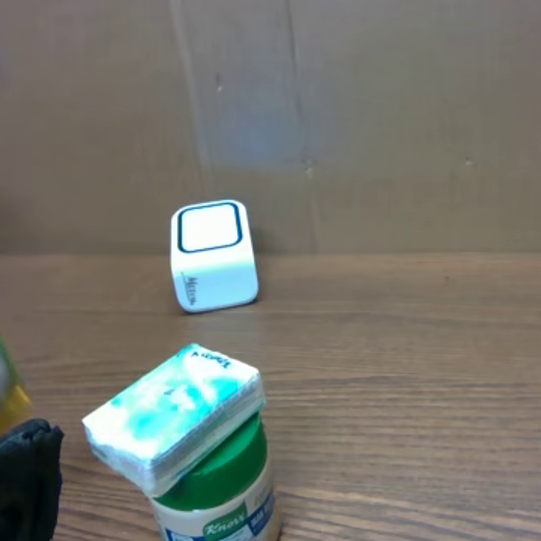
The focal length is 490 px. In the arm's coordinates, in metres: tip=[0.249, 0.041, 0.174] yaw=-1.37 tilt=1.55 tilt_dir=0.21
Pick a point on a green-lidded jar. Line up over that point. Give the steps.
Green-lidded jar: at (217, 504)
Where the gripper would land: below the picture
Offset right in the picture: about -0.061 m
Offset up in the picture: about 0.090 m
Picture right, in the arm's axes = (cos(yaw), sin(yaw)) = (cos(-1.37), sin(-1.37)) = (0.199, -0.980)
Picture up, in the arm's axes = (-sin(yaw), cos(yaw)) = (0.980, 0.199)
Move = offset right * picture right + offset up * picture up = -0.061 * (0.199, -0.980) + 0.090 * (0.980, 0.199) = (0.076, 0.078) m
Target = tip + move = (0.249, 0.041) + (0.076, 0.078) = (0.325, 0.119) m
Distance to move = sqrt(0.076^2 + 0.078^2) = 0.109 m
Already lined up (within 0.02 m)? 0.109 >= 0.02, so no
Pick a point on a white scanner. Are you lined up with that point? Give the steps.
White scanner: at (211, 257)
Where the gripper would land: below the picture
Offset right in the picture: about -0.132 m
Offset up in the picture: about 0.405 m
Picture right, in the arm's axes = (cos(yaw), sin(yaw)) = (cos(-1.37), sin(-1.37)) = (0.199, -0.980)
Picture up, in the arm's axes = (-sin(yaw), cos(yaw)) = (0.980, 0.199)
Move = offset right * picture right + offset up * picture up = -0.132 * (0.199, -0.980) + 0.405 * (0.980, 0.199) = (0.371, 0.210) m
Target = tip + move = (0.249, 0.041) + (0.371, 0.210) = (0.620, 0.251) m
Distance to move = sqrt(0.371^2 + 0.210^2) = 0.426 m
Lined up (within 0.02 m)? 0.426 >= 0.02, so no
